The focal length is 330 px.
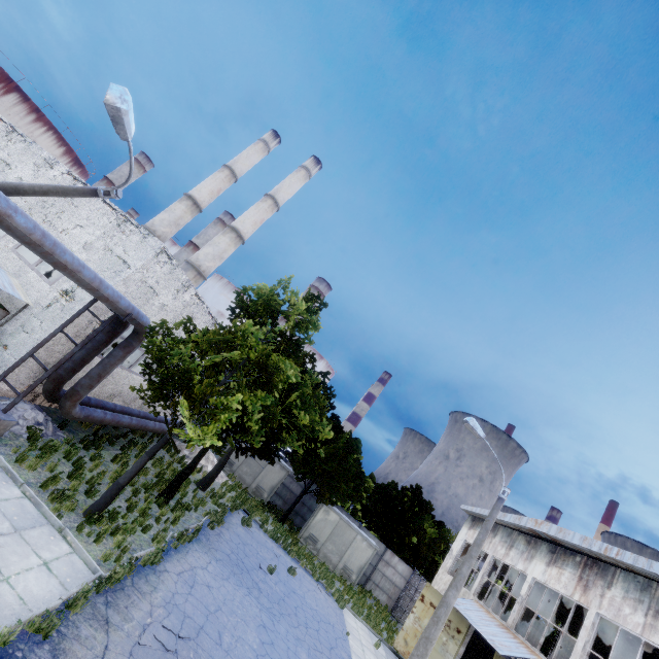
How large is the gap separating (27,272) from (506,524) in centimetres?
2892

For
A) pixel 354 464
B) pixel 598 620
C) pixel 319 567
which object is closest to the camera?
pixel 598 620

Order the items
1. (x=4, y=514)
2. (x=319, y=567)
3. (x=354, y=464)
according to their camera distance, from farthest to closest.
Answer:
(x=354, y=464)
(x=319, y=567)
(x=4, y=514)

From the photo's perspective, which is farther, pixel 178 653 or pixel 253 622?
pixel 253 622

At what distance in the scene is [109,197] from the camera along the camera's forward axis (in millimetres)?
7789

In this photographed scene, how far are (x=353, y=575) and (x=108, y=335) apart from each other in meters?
24.5

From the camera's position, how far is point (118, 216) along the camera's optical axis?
1416cm

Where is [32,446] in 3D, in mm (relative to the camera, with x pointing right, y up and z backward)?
(-9544, -3755, -10586)

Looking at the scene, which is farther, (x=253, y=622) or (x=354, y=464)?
(x=354, y=464)

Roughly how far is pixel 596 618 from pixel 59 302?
24.3 metres

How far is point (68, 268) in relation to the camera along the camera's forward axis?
8602mm

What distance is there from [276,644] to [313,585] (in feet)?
30.0

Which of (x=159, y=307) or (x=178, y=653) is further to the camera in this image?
(x=159, y=307)

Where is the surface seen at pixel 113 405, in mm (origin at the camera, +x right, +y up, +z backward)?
(-10434, -3661, -15938)

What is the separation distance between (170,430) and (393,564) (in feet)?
90.5

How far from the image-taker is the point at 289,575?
1803 centimetres

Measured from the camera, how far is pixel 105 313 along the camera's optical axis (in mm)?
13445

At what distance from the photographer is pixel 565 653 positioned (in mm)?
28844

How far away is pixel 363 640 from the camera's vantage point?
1777 cm

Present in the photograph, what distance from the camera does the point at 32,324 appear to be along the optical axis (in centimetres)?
1226

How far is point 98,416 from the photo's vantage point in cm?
1361

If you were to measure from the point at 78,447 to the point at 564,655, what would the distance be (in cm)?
4227

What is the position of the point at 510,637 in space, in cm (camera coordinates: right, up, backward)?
(825, -1408, -1504)
